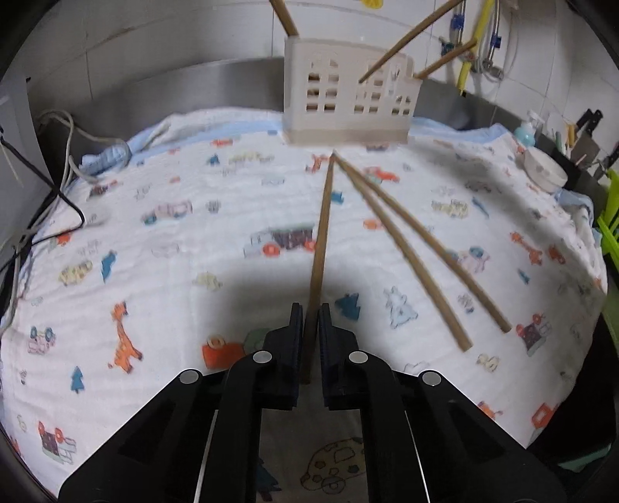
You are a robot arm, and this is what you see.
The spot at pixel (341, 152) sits 27.5cm from the camera.
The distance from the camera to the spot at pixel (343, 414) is 9.6cm.
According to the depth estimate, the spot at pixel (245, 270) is 15.0cm from the camera.
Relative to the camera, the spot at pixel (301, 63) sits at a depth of 20.3cm.
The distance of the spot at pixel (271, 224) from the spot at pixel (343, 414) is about 13.9cm.
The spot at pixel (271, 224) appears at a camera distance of 18.0cm.
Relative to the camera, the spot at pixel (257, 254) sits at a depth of 15.9cm.
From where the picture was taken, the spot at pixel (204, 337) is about 11.7cm away.
